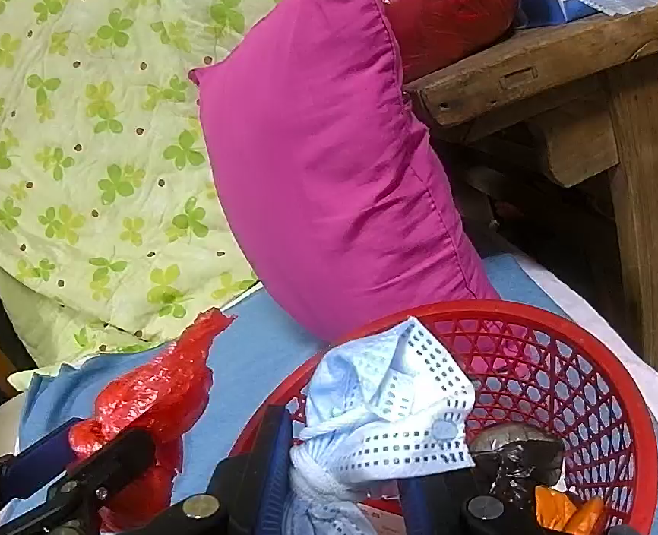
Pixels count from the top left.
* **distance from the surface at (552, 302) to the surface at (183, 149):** 89.0cm.
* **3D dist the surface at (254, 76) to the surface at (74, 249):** 91.9cm.
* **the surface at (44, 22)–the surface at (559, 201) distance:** 127.2cm.
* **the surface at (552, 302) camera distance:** 47.2cm.
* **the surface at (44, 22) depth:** 93.1cm.
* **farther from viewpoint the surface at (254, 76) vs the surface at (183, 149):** The surface at (183, 149).
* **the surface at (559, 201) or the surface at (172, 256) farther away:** The surface at (172, 256).
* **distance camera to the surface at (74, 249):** 106.0cm.
